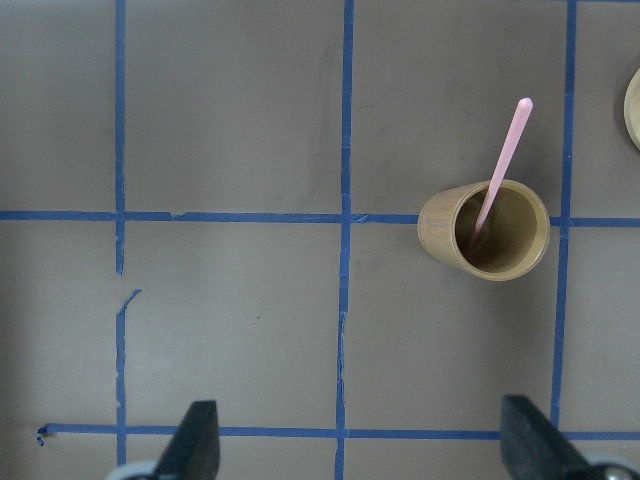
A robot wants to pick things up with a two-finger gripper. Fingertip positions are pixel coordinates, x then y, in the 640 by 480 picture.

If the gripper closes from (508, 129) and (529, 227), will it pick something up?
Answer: No

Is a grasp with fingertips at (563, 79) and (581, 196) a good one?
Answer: No

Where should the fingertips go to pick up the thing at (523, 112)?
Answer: [[448, 193], [551, 222]]

